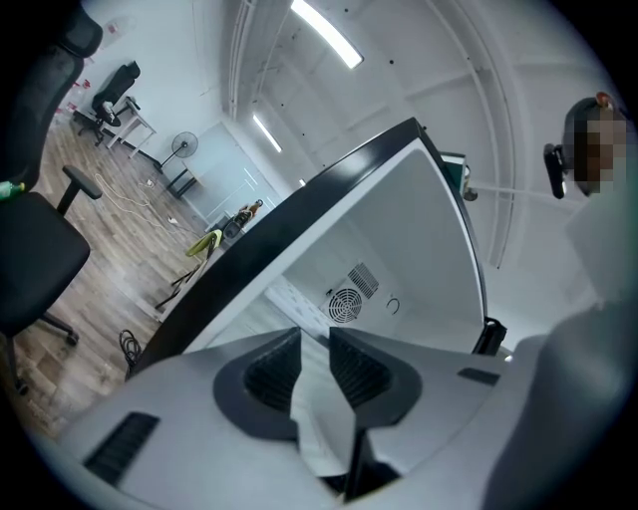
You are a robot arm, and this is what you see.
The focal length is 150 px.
Taking depth into account, the surface at [251, 344] and the surface at [370, 207] are 23.4 centimetres apart.
Relative to the camera, the surface at [232, 306] sits at a depth of 7.3 centimetres.
Measured from the camera, the surface at [363, 280] sits behind the surface at [251, 344] by 25.2 centimetres.
Comparing the surface at [370, 207] with the surface at [397, 283], the nearer to the camera is the surface at [370, 207].
The z-distance from the camera to the surface at [216, 184] is 367.1 centimetres.
